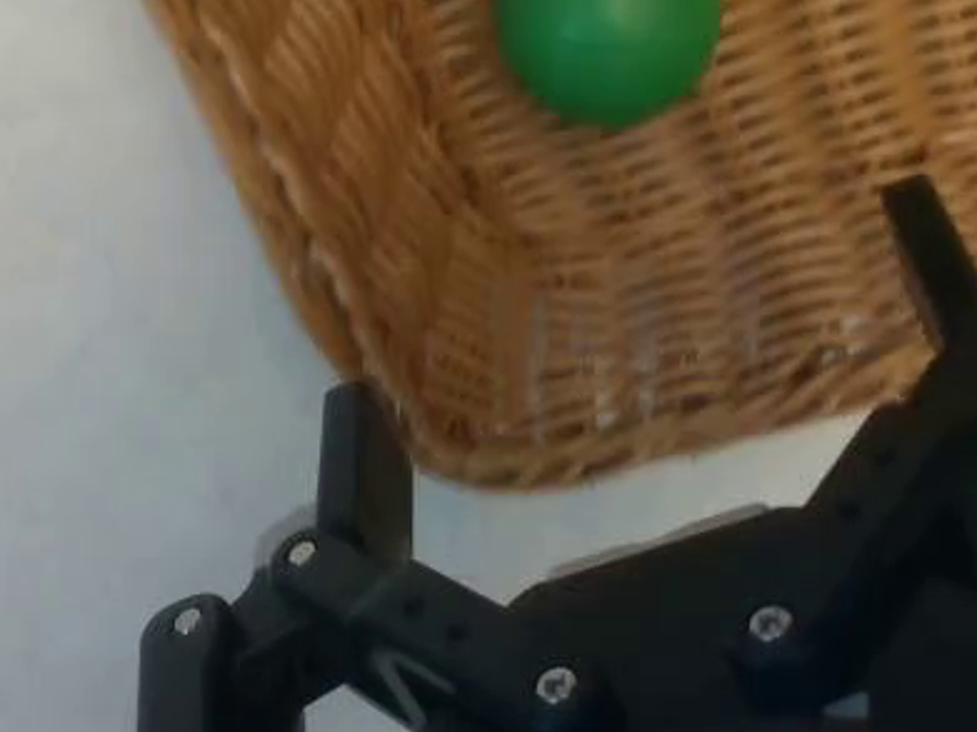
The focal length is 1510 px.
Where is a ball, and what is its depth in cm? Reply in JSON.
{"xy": [610, 11], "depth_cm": 27.4}
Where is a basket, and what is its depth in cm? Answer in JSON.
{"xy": [391, 171], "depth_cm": 30.8}
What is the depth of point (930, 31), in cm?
31.2
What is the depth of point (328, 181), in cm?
28.8
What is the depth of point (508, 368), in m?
0.339
